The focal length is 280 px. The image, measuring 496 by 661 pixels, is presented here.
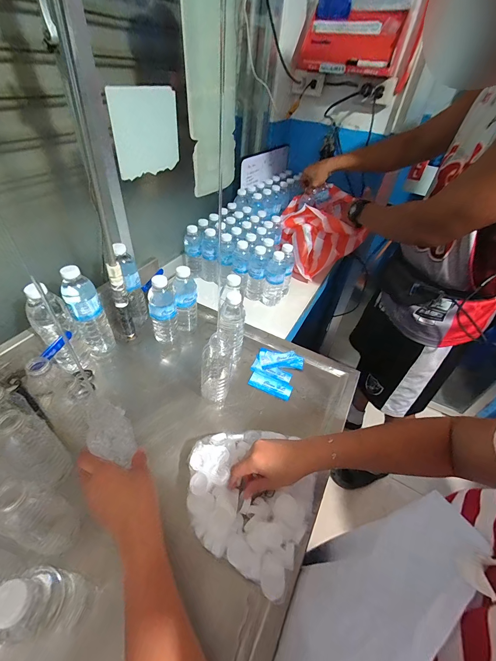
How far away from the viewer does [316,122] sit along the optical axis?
113.0cm

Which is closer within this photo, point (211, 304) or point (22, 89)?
point (22, 89)

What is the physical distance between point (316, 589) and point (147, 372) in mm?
543

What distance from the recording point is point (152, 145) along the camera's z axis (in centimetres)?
68.9

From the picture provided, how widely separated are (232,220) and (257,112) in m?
0.455

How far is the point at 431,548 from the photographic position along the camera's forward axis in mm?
231

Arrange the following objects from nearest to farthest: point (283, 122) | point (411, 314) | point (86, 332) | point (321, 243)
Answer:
point (86, 332)
point (411, 314)
point (321, 243)
point (283, 122)

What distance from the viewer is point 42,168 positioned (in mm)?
738

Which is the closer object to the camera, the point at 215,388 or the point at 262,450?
the point at 262,450

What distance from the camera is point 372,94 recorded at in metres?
0.978

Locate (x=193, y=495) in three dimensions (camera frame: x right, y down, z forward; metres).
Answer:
(-0.083, 0.255, 0.438)

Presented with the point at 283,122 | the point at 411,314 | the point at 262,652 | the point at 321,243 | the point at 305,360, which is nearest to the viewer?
the point at 262,652

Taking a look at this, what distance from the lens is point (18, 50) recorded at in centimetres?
62.8

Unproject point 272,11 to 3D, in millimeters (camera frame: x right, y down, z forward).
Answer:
(77, -1000, 893)

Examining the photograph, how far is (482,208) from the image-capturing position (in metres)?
0.551

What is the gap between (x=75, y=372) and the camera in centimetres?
60.3

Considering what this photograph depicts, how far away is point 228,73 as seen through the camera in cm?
82.7

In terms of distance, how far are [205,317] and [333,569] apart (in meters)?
0.598

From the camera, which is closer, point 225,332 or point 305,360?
point 225,332

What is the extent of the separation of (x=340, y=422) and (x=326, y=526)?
0.862 m

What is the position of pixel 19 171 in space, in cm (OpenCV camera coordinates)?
(-56.7, -39.5, 70.5)

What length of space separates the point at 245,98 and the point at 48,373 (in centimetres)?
121.7

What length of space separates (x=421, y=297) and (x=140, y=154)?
0.817 m
